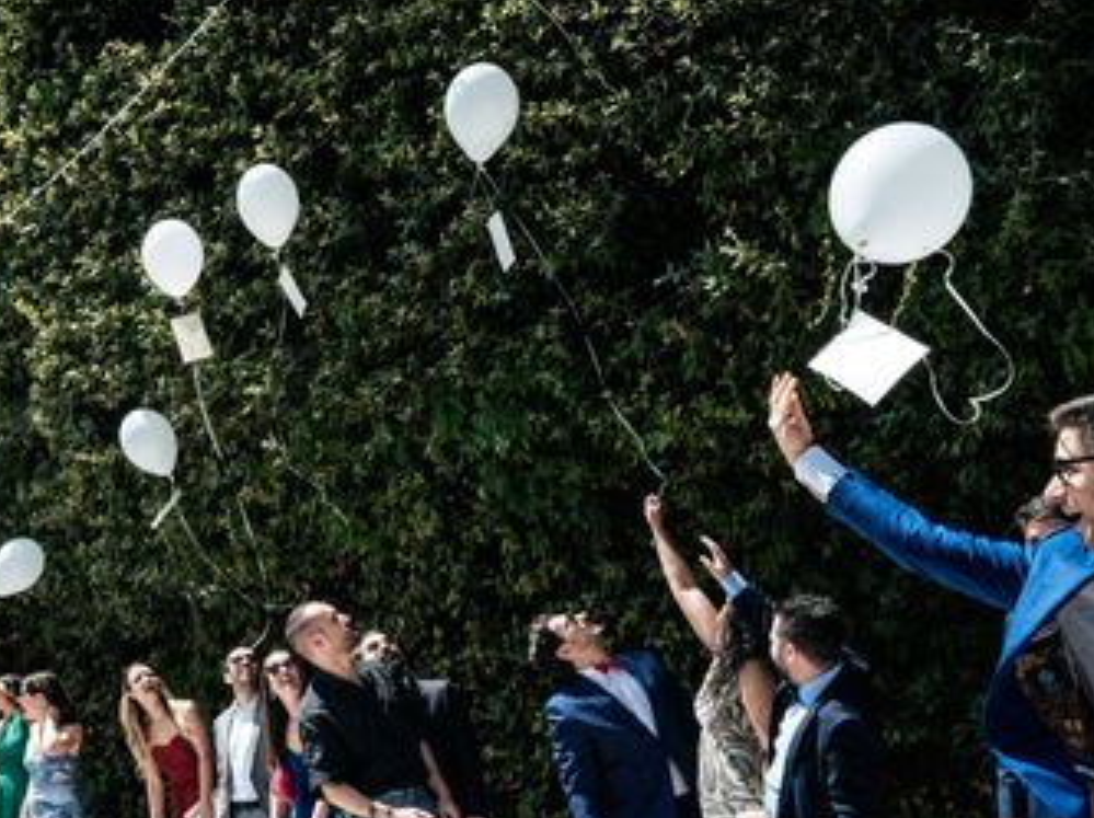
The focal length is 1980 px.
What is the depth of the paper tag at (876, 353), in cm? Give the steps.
Edges: (894, 326), (837, 390)
Real span ≈ 24.3 cm
Apparent span = √((894 - 837)² + (390 - 326)²) = 86 px
Depth = focal length × real span / apparent span = 1980 × 24.3 / 86 = 559.5 cm
